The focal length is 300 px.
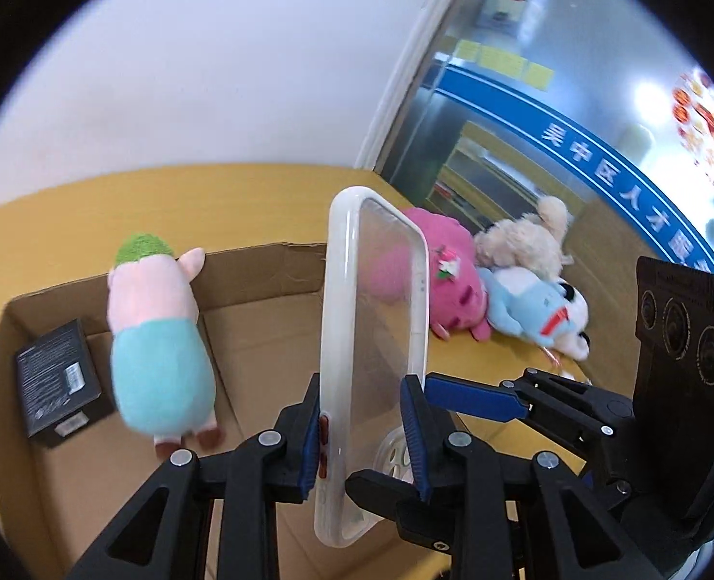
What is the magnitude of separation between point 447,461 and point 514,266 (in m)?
0.550

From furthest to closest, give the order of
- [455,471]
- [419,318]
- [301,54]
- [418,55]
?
[418,55]
[301,54]
[419,318]
[455,471]

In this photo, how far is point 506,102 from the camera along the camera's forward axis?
0.584 metres

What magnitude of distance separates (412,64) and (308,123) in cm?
35.7

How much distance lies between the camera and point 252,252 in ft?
1.099

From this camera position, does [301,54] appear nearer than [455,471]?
No

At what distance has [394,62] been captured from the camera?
25.76 inches

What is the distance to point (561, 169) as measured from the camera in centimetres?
52.9

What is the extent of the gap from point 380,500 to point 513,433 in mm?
389

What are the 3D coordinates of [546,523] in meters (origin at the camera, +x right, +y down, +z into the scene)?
(0.040, 0.049, 0.038)

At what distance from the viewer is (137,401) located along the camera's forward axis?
16.5 cm

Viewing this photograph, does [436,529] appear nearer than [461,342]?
Yes

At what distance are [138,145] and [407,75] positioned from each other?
739mm

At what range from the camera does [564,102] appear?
0.465 m

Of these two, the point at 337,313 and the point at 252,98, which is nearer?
the point at 337,313

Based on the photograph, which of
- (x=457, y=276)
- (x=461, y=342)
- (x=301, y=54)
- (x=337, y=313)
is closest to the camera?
(x=337, y=313)

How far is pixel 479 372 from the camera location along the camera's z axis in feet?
1.415

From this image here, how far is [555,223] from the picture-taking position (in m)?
0.500

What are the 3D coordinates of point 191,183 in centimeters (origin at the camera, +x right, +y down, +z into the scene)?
(-35.6, -23.1, 54.1)

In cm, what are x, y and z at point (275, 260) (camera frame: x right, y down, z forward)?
(-10.2, -3.7, 36.3)

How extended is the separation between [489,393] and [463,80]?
0.865 metres

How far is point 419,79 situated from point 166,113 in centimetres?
68.8

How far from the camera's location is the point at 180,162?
58.4cm
